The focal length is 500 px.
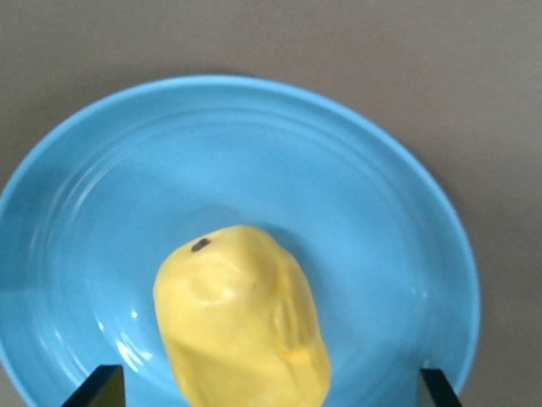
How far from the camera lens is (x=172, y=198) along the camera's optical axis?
20.7cm

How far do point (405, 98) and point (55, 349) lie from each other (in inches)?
7.30

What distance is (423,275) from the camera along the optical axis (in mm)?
200

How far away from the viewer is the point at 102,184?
0.672 feet

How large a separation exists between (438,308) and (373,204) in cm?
5.2

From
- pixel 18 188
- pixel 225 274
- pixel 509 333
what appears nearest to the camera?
pixel 225 274

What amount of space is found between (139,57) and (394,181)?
109 millimetres

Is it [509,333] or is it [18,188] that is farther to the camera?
[509,333]

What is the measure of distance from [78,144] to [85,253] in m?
0.051

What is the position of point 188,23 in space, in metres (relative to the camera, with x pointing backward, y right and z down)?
(-0.189, -0.031, -0.068)

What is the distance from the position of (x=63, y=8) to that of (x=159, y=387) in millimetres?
167

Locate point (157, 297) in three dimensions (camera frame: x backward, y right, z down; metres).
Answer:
(-0.181, -0.040, 0.033)

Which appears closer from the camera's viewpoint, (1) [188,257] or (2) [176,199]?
(1) [188,257]

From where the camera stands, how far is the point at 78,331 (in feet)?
0.749

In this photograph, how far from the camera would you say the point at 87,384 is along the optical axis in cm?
13.8

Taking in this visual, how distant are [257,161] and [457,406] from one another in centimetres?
11.4

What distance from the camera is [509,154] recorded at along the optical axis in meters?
0.191

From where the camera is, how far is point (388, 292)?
20.7 centimetres

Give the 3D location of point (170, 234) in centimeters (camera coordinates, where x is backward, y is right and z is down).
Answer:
(-21.3, -4.2, 1.3)

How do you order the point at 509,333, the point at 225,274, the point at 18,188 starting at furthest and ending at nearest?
the point at 509,333 > the point at 18,188 > the point at 225,274

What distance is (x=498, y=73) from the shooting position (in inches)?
7.16

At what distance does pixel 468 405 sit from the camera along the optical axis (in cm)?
22.8

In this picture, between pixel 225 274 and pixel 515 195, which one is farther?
pixel 515 195
